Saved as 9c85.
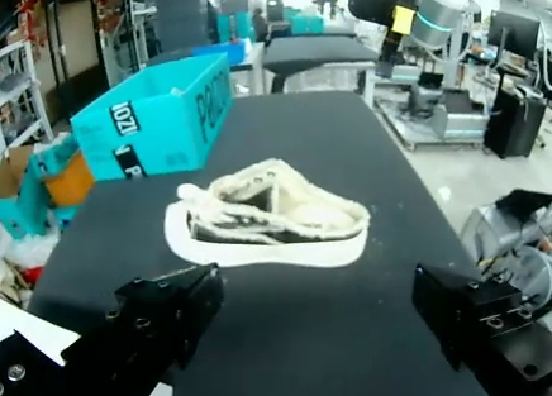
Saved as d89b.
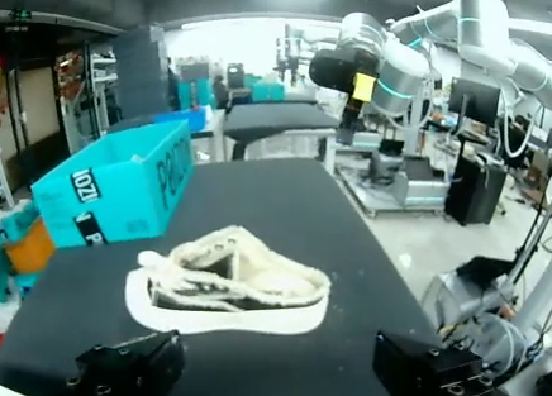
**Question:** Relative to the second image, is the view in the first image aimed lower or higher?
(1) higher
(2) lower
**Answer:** 2

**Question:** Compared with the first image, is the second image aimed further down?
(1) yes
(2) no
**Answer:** 2

